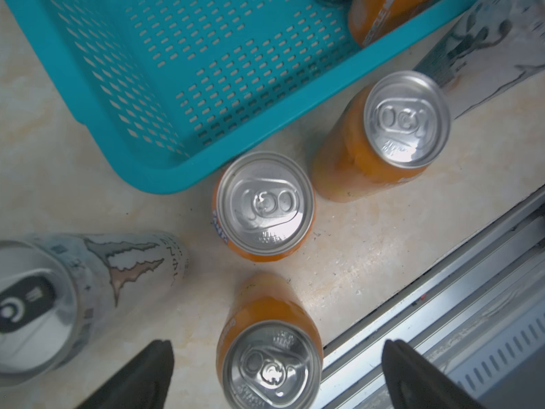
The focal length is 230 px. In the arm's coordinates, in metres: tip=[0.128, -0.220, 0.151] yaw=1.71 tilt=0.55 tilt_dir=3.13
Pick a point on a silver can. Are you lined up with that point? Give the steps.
Silver can: pixel (30, 296)
Where the gripper would land: (265, 318)
Offset right in the picture ~ -0.093 m
Offset up in the picture ~ 0.022 m
Picture right, in the arm's axes = (cos(yaw), sin(yaw)) = (cos(1.71), sin(1.71)) = (-0.139, 0.990)
Picture up, in the arm's axes = (-sin(yaw), cos(yaw)) = (-0.990, -0.139)
Move = offset right * picture right + offset up * picture up = -0.093 * (-0.139, 0.990) + 0.022 * (-0.990, -0.139) = (-0.009, -0.095) m
Goal = tip + move = (0.128, -0.220) + (-0.009, -0.095) = (0.119, -0.315) m
Distance to move = sqrt((-0.009)**2 + (-0.095)**2) = 0.095 m
Lined up (within 0.02 m)? 0.095 >= 0.02, so no
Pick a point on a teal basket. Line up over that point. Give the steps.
Teal basket: pixel (182, 78)
Where the gripper would land: (265, 318)
Offset right in the picture ~ -0.076 m
Offset up in the picture ~ 0.190 m
Picture right, in the arm's axes = (cos(yaw), sin(yaw)) = (cos(1.71), sin(1.71)) = (-0.139, 0.990)
Picture up, in the arm's axes = (-sin(yaw), cos(yaw)) = (-0.990, -0.139)
Move = offset right * picture right + offset up * picture up = -0.076 * (-0.139, 0.990) + 0.190 * (-0.990, -0.139) = (-0.178, -0.102) m
Goal = tip + move = (0.128, -0.220) + (-0.178, -0.102) = (-0.050, -0.322) m
Distance to move = sqrt((-0.178)**2 + (-0.102)**2) = 0.205 m
Lined up already (within 0.02 m)? 0.205 >= 0.02, so no
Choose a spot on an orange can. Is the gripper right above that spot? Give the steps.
Orange can: pixel (389, 135)
Where the gripper would land: (265, 318)
Offset right in the picture ~ 0.071 m
Offset up in the picture ~ 0.094 m
Picture right, in the arm's axes = (cos(yaw), sin(yaw)) = (cos(1.71), sin(1.71)) = (-0.139, 0.990)
Picture up, in the arm's axes = (-sin(yaw), cos(yaw)) = (-0.990, -0.139)
Move = offset right * picture right + offset up * picture up = 0.071 * (-0.139, 0.990) + 0.094 * (-0.990, -0.139) = (-0.103, 0.057) m
Goal = tip + move = (0.128, -0.220) + (-0.103, 0.057) = (0.025, -0.163) m
Distance to move = sqrt((-0.103)**2 + 0.057**2) = 0.118 m
Lined up (within 0.02 m)? 0.118 >= 0.02, so no
